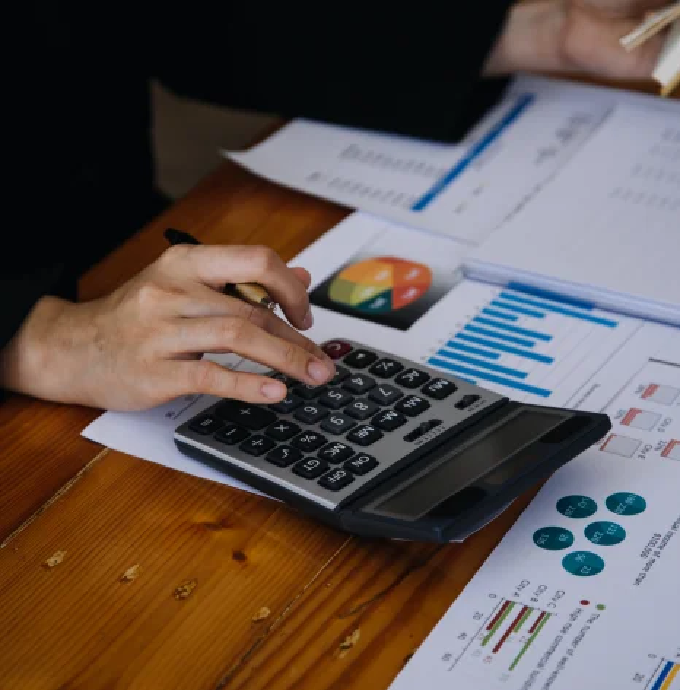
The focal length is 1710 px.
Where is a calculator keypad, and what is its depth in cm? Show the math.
Pixel: (339, 422)
Endpoints: (178, 436), (499, 396)
Apparent size = sqrt((499 - 178)**2 + (436 - 396)**2) = 323 px
Actual size ~ 15.3 cm
Depth = focal length * actual size / apparent size = 1710 * 15.3 / 323 = 81.0 cm
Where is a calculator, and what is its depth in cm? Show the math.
Pixel: (388, 448)
Endpoints: (174, 435), (603, 435)
Apparent size = 603 - 174 = 429 px
Actual size ~ 19.7 cm
Depth = focal length * actual size / apparent size = 1710 * 19.7 / 429 = 78.5 cm
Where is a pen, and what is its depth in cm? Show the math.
Pixel: (228, 289)
Endpoints: (167, 229), (273, 309)
Apparent size = sqrt((273 - 167)**2 + (309 - 229)**2) = 133 px
Actual size ~ 6.6 cm
Depth = focal length * actual size / apparent size = 1710 * 6.6 / 133 = 84.9 cm
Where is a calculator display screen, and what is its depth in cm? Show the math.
Pixel: (472, 464)
Endpoints: (366, 511), (568, 413)
Apparent size = sqrt((568 - 366)**2 + (511 - 413)**2) = 225 px
Actual size ~ 10.0 cm
Depth = focal length * actual size / apparent size = 1710 * 10.0 / 225 = 76.0 cm
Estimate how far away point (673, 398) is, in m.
0.830
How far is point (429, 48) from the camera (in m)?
1.141
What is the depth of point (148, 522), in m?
0.793
